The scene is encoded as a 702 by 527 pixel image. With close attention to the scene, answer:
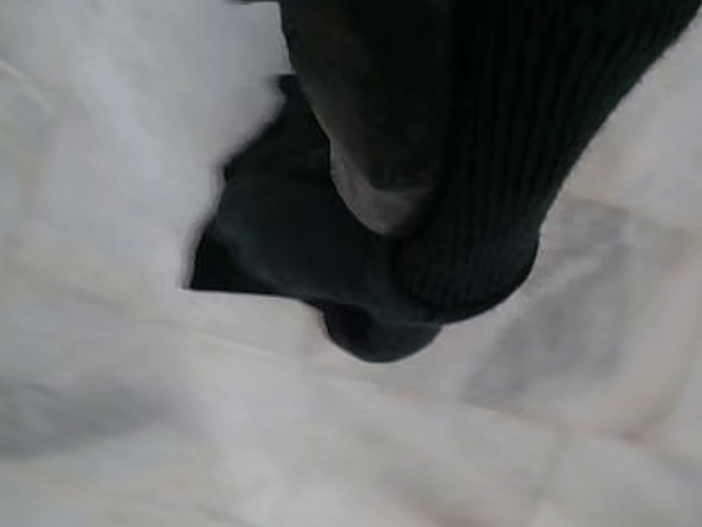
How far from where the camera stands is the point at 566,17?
0.309 feet

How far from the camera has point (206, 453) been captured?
651 millimetres

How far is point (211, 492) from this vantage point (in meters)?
0.66

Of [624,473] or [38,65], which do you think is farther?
[624,473]

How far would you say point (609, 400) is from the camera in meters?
0.69

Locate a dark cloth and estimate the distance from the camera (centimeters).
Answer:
(546,72), 10.2 centimeters

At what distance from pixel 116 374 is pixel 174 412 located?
0.06 metres

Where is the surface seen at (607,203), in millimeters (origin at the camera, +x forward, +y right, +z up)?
(634, 248, 59)

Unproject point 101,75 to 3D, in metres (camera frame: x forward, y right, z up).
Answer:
(0.567, -0.200, 0.152)

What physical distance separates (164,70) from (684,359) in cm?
58.5

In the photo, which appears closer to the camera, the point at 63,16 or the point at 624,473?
the point at 63,16

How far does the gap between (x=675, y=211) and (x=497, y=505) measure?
36.0cm

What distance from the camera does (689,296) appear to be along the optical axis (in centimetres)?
67.2

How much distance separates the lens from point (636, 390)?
0.69 metres

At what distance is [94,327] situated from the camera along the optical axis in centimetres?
61.1

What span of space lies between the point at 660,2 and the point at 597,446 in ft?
2.27

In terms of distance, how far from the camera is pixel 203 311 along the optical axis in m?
0.62

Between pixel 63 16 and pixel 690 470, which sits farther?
pixel 690 470
